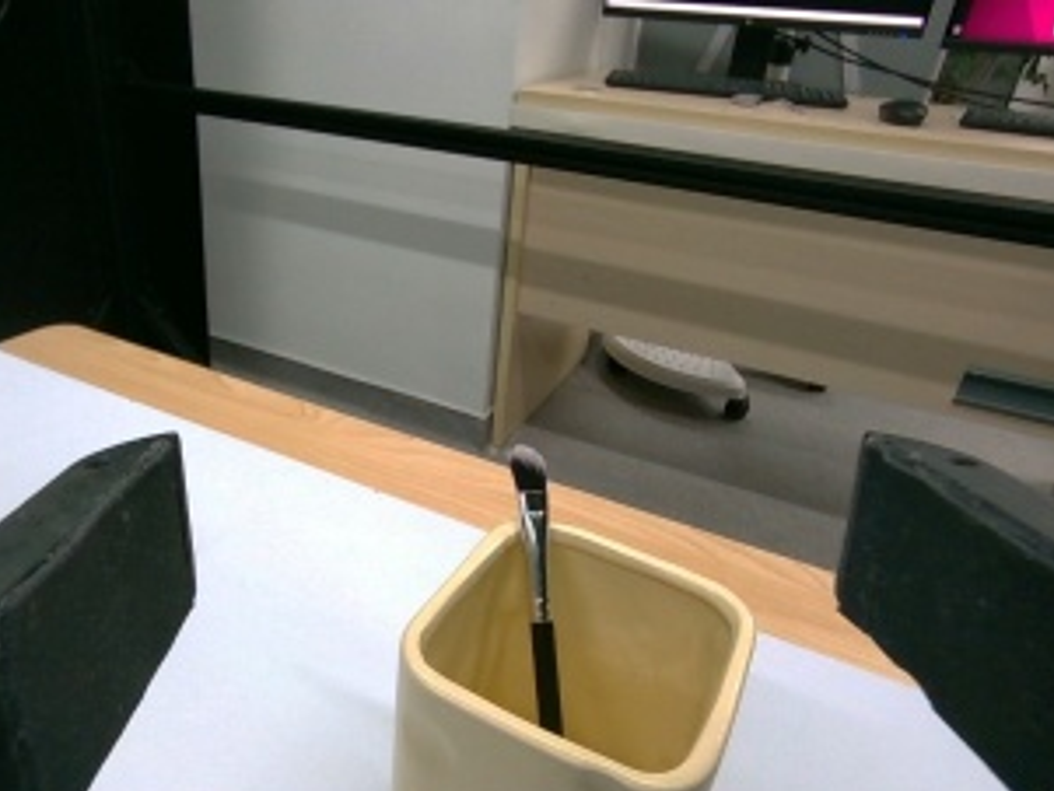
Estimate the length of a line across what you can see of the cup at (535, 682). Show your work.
True span ~ 8.5 cm
Endpoints: (400, 682), (744, 682)
Span in the image = 744 - 400 = 344 px
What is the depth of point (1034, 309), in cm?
109.5
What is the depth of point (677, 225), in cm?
131.1
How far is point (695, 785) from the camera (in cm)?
16.4
